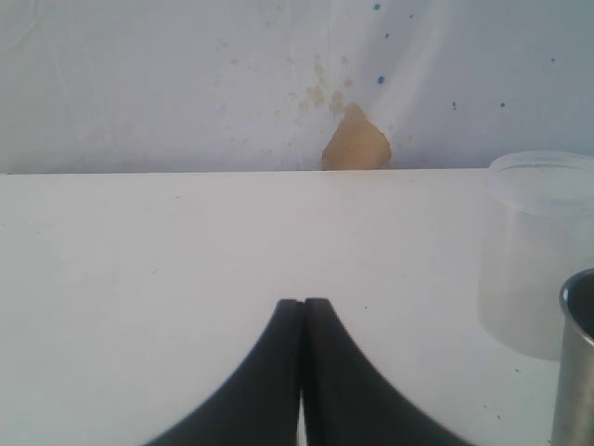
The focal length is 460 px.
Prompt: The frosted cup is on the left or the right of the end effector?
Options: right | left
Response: right

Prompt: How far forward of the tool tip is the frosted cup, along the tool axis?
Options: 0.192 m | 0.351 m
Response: 0.192 m

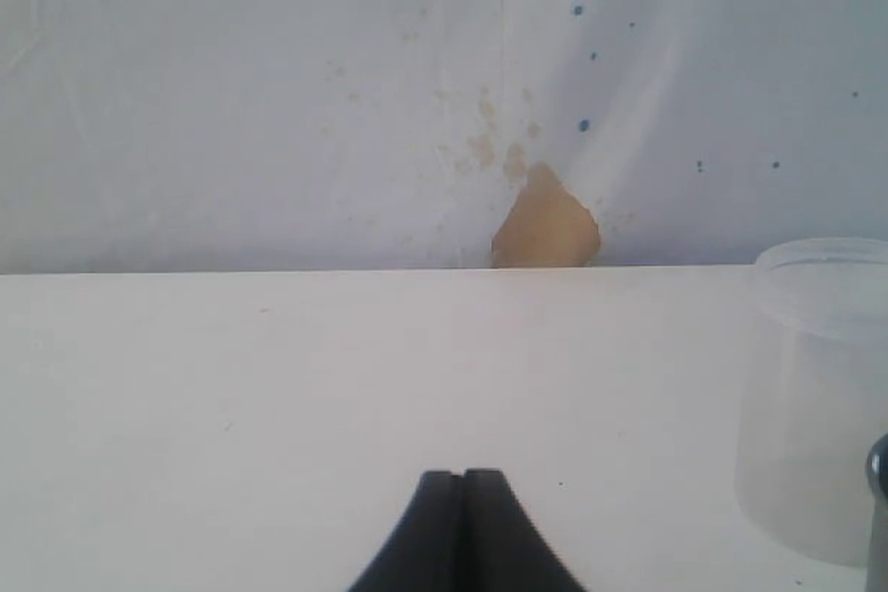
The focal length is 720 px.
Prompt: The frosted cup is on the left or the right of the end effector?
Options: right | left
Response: right

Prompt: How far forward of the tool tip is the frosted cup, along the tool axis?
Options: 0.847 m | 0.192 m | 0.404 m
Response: 0.192 m

